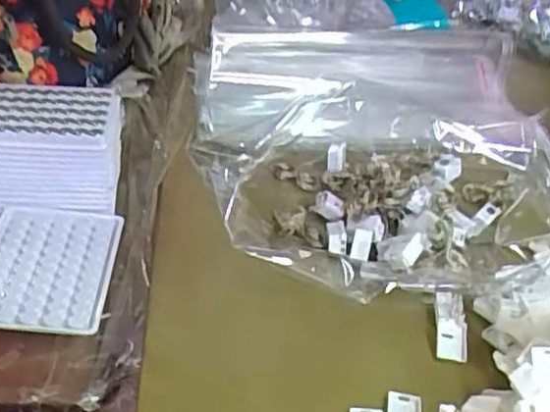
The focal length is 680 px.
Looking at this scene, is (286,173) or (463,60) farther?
(463,60)

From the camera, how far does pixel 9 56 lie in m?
0.607

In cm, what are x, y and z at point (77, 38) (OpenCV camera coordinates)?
(-20.2, -17.1, 68.9)

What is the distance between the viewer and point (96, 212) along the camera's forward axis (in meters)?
0.551

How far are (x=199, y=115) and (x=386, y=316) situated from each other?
27.5 cm

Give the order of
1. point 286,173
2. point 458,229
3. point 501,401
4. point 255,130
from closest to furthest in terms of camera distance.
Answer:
1. point 501,401
2. point 458,229
3. point 286,173
4. point 255,130

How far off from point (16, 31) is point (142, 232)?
24.0 centimetres

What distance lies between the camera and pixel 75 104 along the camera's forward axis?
55.9 cm

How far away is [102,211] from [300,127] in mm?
206

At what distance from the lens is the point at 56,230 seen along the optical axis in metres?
0.529

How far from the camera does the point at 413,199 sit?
20.77 inches

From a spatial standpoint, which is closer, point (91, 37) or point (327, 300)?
point (327, 300)

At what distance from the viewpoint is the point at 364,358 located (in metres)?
0.451

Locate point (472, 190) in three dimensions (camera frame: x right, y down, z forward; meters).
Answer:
(0.176, -0.014, 0.601)

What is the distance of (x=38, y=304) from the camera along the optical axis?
46.4cm

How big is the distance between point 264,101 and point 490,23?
0.434m

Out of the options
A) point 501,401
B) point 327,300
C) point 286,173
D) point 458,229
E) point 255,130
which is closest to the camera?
point 501,401

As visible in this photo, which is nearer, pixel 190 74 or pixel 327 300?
pixel 327 300

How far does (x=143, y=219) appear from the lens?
550mm

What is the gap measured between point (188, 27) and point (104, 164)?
1.017 feet

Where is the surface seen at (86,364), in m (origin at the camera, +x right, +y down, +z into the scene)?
(-0.126, 0.106, 0.452)

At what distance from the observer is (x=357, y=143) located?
2.041 ft

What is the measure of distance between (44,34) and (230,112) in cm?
19.0
